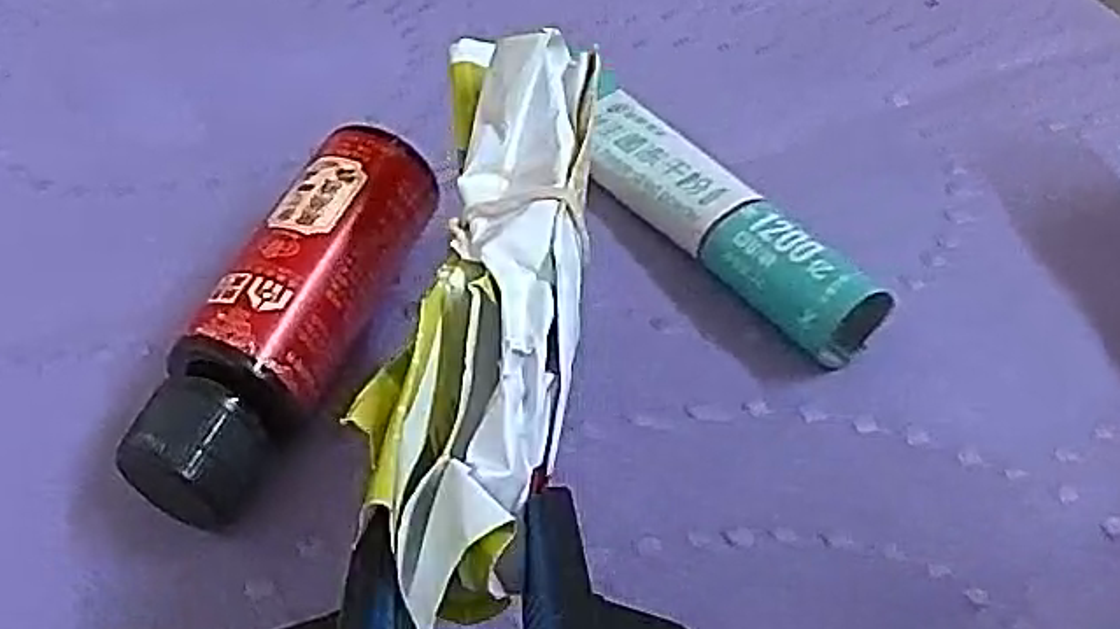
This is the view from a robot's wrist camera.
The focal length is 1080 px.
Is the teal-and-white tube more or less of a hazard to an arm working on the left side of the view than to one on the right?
Less.
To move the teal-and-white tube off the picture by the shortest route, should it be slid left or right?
Right.
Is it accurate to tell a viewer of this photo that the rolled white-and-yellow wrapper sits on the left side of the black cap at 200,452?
No.
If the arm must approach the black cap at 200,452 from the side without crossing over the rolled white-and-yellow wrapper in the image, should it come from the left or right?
Left.
